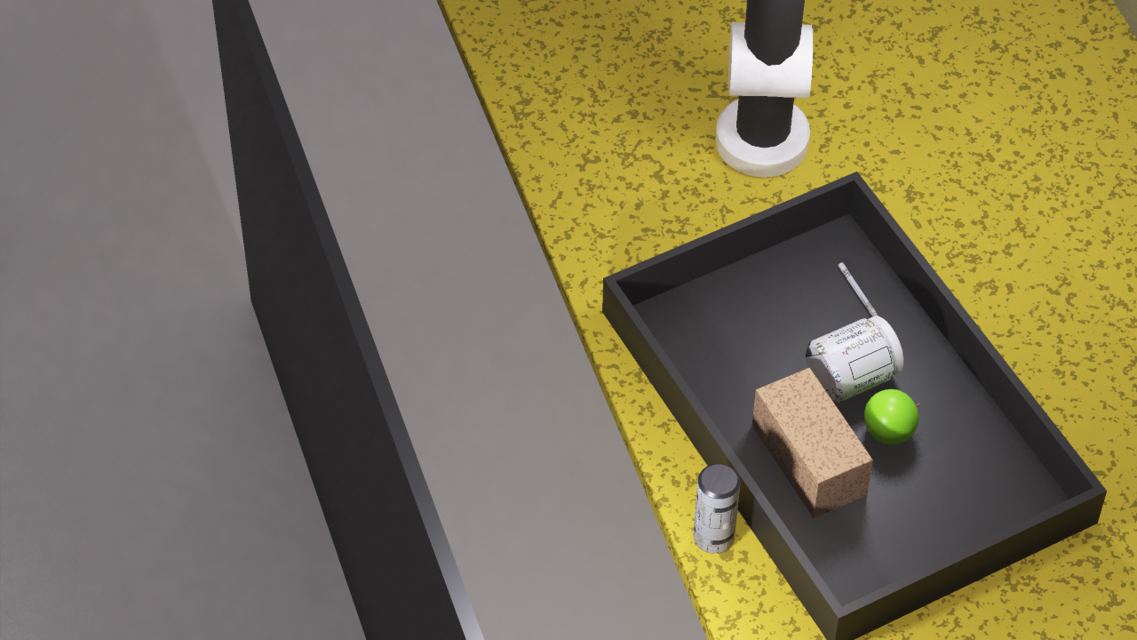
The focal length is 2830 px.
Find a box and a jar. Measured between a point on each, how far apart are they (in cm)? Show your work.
Box: at (812, 443), depth ≈ 361.4 cm
Jar: at (855, 357), depth ≈ 369.6 cm
Difference in the image plane ≈ 12.6 cm
Depth difference = 369.6 - 361.4 = 8.2 cm
Total distance = √(difference in the image plane² + depth difference²) = √(12.6² + 8.2²) = 15.0 cm
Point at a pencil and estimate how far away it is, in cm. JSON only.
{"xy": [857, 290], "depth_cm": 385.9}
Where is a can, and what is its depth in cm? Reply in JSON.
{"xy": [716, 508], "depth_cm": 352.4}
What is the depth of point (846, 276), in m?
3.875
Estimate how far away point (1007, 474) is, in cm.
368.8
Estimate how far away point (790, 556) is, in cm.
354.2
